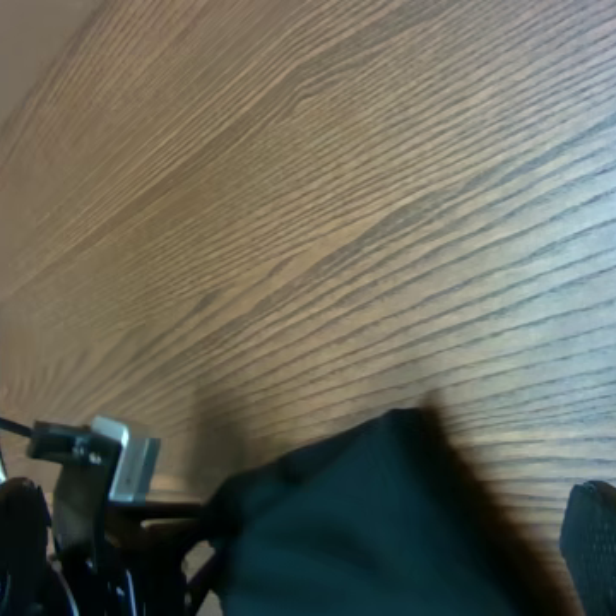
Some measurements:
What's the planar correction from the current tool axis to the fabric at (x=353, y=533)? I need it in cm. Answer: The in-plane displacement from the gripper axis to the fabric at (x=353, y=533) amounts to 2.4cm right and 15.4cm down.
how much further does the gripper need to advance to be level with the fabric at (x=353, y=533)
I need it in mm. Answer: Close to 139mm.
